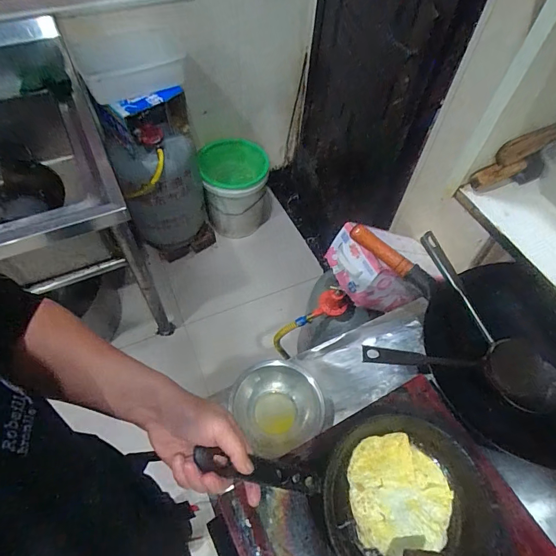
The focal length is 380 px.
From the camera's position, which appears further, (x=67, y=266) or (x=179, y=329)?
(x=179, y=329)

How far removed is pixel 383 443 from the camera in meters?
0.520

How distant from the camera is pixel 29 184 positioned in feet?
3.776

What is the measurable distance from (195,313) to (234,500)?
1.176 m

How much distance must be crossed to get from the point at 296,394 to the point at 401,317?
27.3 cm

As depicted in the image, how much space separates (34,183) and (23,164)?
0.193ft

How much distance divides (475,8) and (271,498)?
99.3 centimetres

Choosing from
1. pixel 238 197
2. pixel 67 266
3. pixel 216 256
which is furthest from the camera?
pixel 216 256

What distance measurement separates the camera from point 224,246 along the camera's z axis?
1.882 m

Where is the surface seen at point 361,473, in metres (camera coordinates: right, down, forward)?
(0.109, 0.255, 0.501)

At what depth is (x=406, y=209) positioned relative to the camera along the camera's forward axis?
108.5 centimetres

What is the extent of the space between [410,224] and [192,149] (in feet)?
2.483

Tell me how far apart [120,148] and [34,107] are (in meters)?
0.258

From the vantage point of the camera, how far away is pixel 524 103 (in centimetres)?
43.4

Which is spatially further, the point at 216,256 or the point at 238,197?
the point at 216,256

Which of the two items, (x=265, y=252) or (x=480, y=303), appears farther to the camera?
(x=265, y=252)

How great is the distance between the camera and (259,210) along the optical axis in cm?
173.2

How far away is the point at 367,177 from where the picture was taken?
1.699 metres

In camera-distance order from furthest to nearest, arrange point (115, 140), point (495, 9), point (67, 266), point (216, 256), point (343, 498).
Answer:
point (216, 256), point (115, 140), point (67, 266), point (495, 9), point (343, 498)

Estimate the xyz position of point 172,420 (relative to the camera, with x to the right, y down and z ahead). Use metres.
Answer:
(-0.112, 0.150, 0.406)

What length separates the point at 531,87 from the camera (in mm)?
415

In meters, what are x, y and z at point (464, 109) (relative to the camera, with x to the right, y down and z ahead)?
(0.392, -0.353, 0.805)

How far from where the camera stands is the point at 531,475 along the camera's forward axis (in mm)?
909
